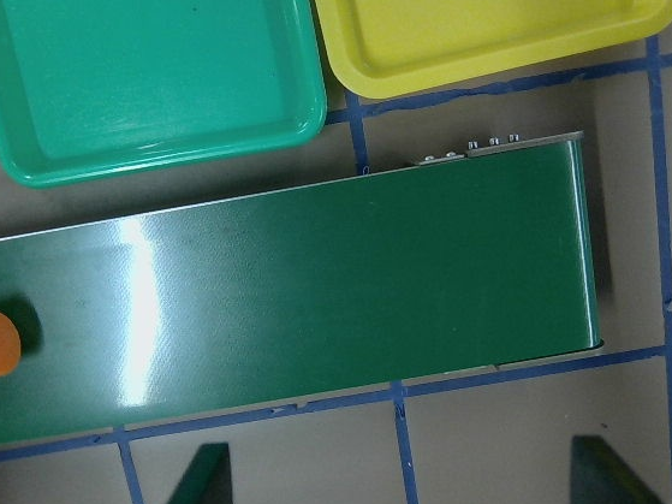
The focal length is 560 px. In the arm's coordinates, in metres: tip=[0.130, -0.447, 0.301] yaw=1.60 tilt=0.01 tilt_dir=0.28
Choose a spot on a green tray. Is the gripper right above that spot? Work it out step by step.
Green tray: pixel (128, 66)
Spot straight below the gripper: (373, 293)
Gap right in the picture ≈ -0.183 m
Gap up in the picture ≈ 0.170 m
Picture right, in the arm's axes = (cos(yaw), sin(yaw)) = (cos(1.60), sin(1.60)) = (-0.029, 1.000)
Picture up, in the arm's axes = (-sin(yaw), cos(yaw)) = (-1.000, -0.029)
Move = gap right * picture right + gap up * picture up = -0.183 * (-0.029, 1.000) + 0.170 * (-1.000, -0.029) = (-0.165, -0.188) m
New position = tip + move = (0.130, -0.447) + (-0.165, -0.188) = (-0.035, -0.635) m
Distance to move = sqrt((-0.165)^2 + (-0.188)^2) = 0.250 m
Lined up (within 0.02 m)? 0.250 >= 0.02, so no
